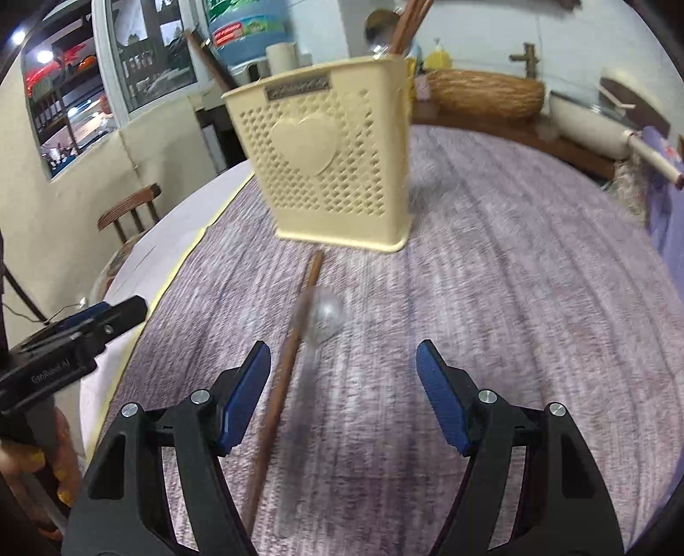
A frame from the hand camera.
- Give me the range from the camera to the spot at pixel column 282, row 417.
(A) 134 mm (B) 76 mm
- A
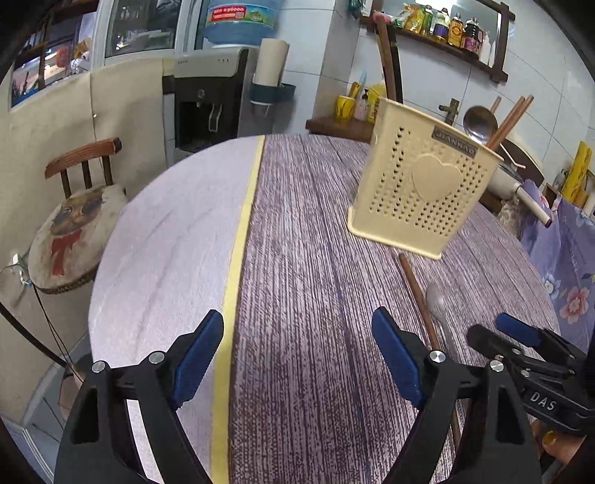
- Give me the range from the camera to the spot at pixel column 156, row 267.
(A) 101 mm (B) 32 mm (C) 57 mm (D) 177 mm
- D
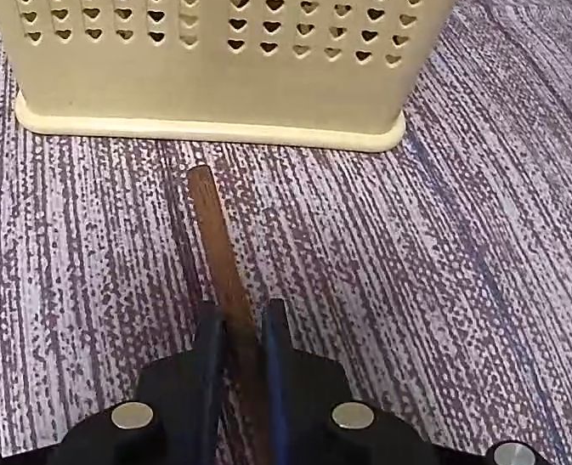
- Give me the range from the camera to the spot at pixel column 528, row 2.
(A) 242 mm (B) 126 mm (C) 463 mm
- A
